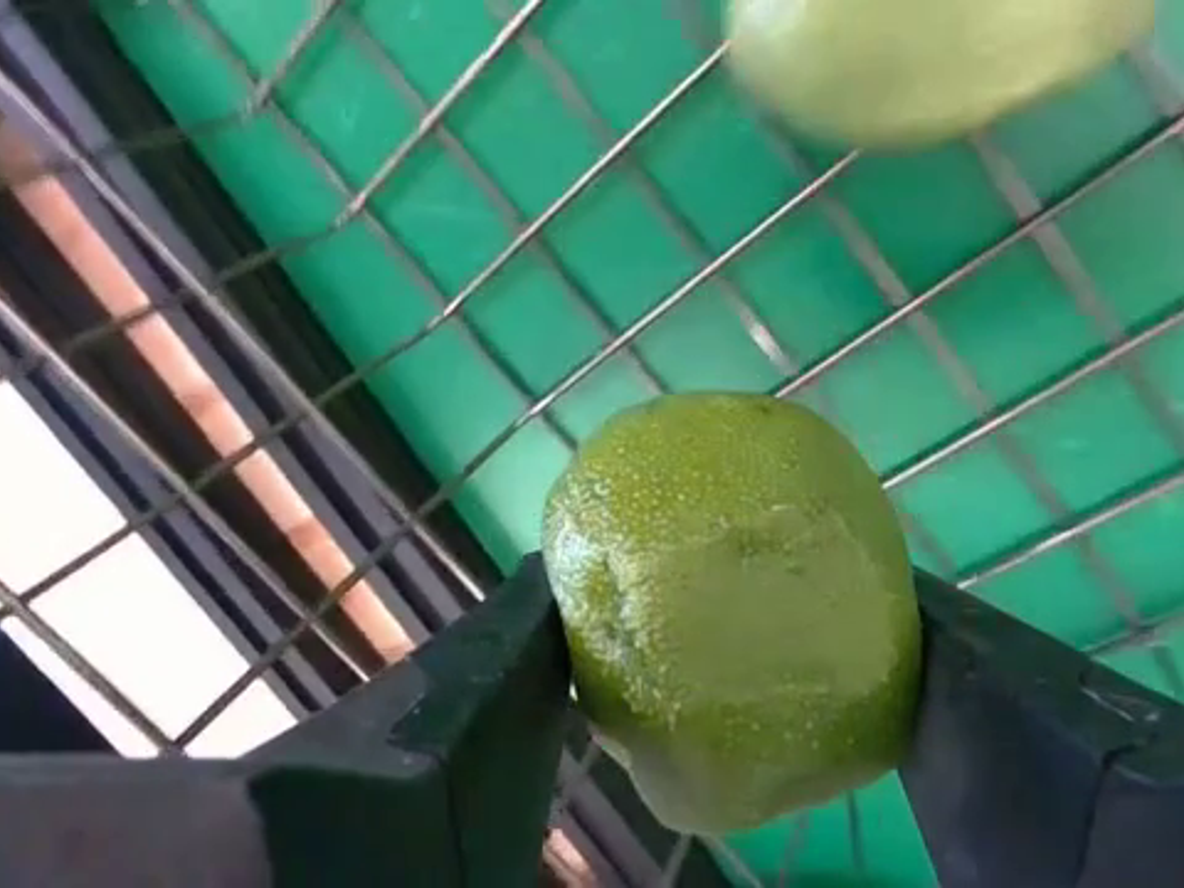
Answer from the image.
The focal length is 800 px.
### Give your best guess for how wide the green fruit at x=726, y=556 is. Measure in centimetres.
3.7 centimetres

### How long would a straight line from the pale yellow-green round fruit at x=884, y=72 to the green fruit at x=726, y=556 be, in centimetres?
6.5 centimetres

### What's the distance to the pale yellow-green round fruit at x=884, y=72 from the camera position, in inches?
4.0 inches

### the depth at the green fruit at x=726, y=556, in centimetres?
8.2 centimetres

